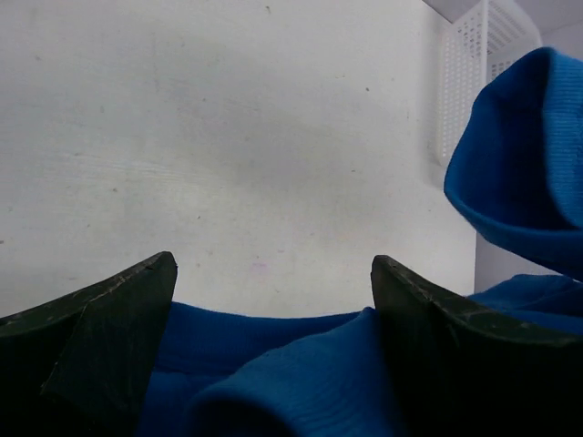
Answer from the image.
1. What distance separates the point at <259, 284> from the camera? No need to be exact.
0.47 m
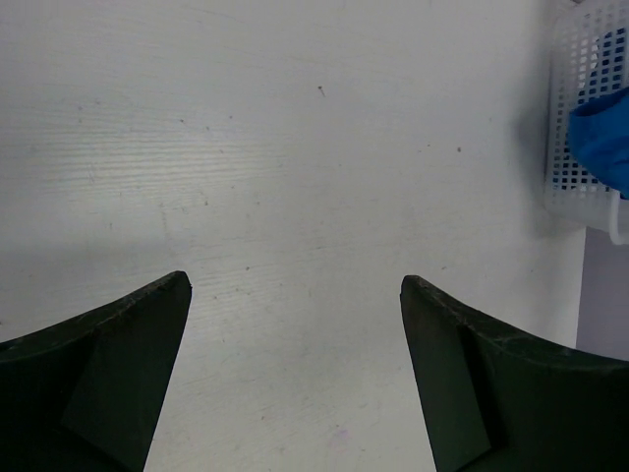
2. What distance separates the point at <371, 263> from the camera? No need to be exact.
0.39 m
